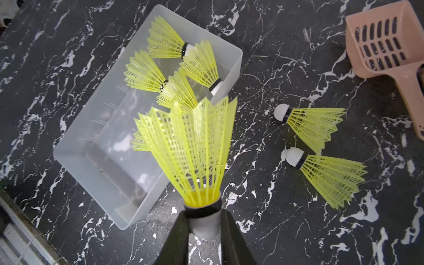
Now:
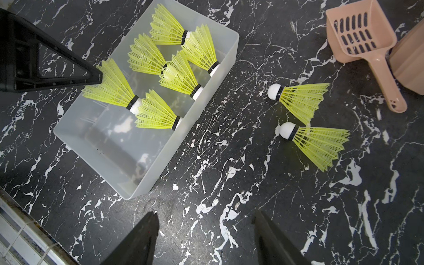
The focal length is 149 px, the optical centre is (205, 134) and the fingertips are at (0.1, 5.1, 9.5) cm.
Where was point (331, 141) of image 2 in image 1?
[344, 178]
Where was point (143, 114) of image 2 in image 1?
[138, 139]
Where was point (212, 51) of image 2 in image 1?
[213, 68]
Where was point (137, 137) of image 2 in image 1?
[136, 156]
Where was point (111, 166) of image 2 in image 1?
[110, 186]
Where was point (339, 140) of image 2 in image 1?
[353, 179]
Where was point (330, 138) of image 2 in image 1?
[343, 175]
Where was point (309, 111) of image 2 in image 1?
[319, 140]
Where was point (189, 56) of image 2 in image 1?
[189, 74]
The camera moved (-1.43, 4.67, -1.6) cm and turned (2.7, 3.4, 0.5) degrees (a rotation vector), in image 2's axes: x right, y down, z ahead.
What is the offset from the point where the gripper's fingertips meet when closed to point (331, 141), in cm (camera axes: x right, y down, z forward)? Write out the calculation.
Same point in image 1: (344, 178)
Lens distortion: small
With the camera's turn undone = (344, 178) rotated by (-2.7, -3.4, -0.5) degrees = (331, 182)
Shift in y = 182 - 141 = 41 px
Pixels from centre = 182 - 134 = 48 px
Depth = (focal length × move down - pixels from centre × move ahead) / shift = (149 × 4.67 - 48 × (-1.6)) / 41 = (695.83 - (-76.8)) / 41 = 772.63 / 41 = 18.8 cm
Right of the camera = (x - centre x) × depth / focal length = (331 - 205) × 18.8 / 149 = 15.9 cm
Down from the camera = (y - centre y) × depth / focal length = (141 - 134) × 18.8 / 149 = 0.9 cm
Offset = (right, down, depth) - fingertips = (15.9, 0.9, 18.8) - (0.1, 5.1, 9.5) = (15.8, -4.2, 9.3) cm
Would the fingertips close on that exact spot? no
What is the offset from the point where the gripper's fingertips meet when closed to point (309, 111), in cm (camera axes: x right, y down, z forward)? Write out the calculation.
Same point in image 1: (319, 140)
Lens distortion: small
With the camera's turn undone = (319, 140) rotated by (-2.7, -3.4, -0.5) degrees = (306, 146)
Shift in y = 146 - 111 = 35 px
Pixels from centre = 146 - 134 = 12 px
Depth = (focal length × move down - pixels from centre × move ahead) / shift = (149 × 4.67 - 12 × (-1.6)) / 35 = (695.83 - (-19.2)) / 35 = 715.03 / 35 = 20.4 cm
Right of the camera ≈ 14.3 cm
Down from the camera ≈ -3.0 cm
Offset = (right, down, depth) - fingertips = (14.3, -3.0, 20.4) - (0.1, 5.1, 9.5) = (14.2, -8.1, 10.9) cm
Would the fingertips close on that exact spot? no
